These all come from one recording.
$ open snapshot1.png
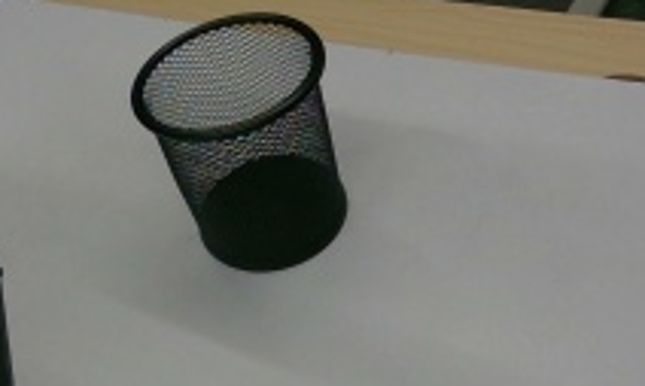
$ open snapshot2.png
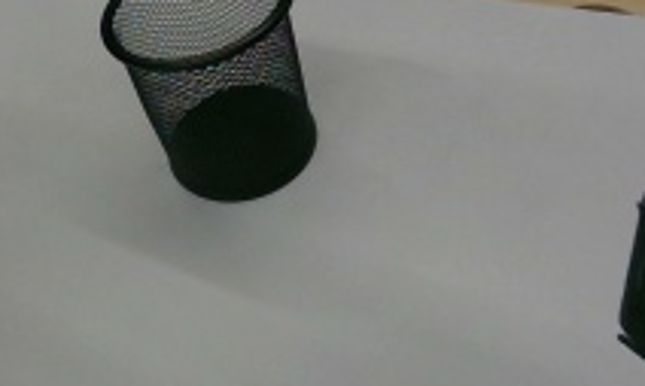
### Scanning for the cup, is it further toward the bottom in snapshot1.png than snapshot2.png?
yes

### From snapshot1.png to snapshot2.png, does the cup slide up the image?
yes

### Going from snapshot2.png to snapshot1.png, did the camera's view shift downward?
no

